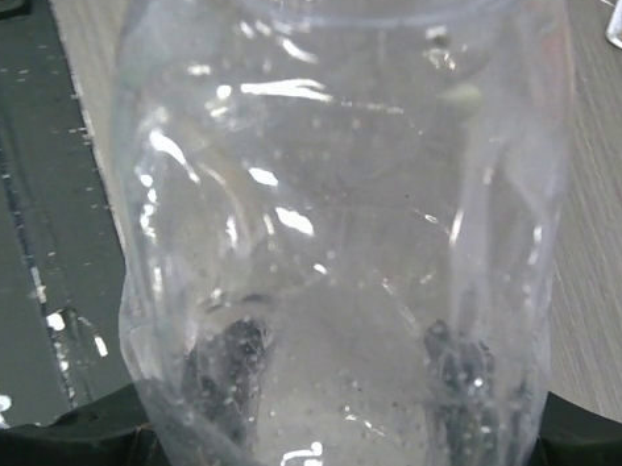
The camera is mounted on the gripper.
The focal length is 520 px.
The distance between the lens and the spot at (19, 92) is 36.3 centimeters.
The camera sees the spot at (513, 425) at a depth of 6.9 centimeters.
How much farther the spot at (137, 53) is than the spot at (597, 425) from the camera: 29.6 centimeters.
